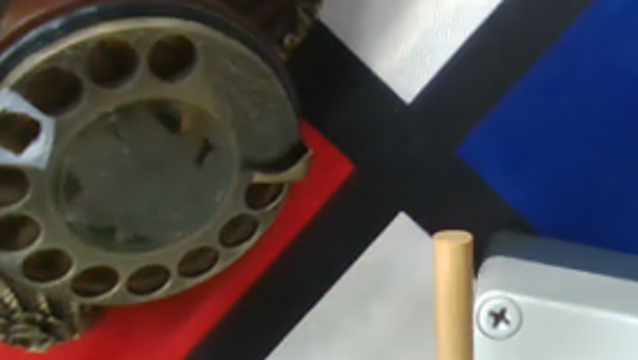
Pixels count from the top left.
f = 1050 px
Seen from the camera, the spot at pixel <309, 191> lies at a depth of 35.1 cm.
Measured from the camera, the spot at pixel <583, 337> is 26.0 cm away.
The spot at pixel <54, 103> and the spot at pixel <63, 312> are 9.9 cm apart.
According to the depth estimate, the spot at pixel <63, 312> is 33.3 cm from the camera.
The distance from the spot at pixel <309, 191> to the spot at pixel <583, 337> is 12.1 cm.
